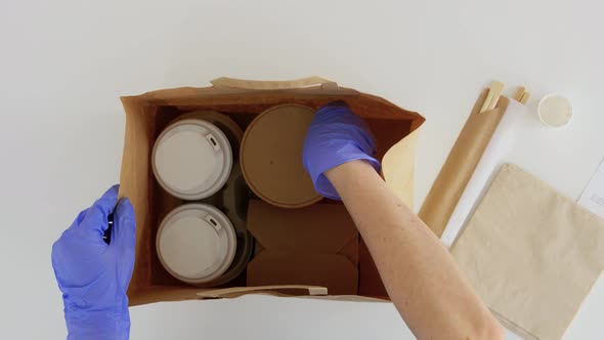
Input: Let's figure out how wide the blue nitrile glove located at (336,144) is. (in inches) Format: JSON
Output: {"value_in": 3.6}
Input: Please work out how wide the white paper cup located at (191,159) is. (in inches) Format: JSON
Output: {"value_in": 3.6}
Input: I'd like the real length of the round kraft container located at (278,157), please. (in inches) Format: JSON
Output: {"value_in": 4.6}
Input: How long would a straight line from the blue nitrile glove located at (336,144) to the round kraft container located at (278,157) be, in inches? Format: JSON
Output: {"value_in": 4.7}
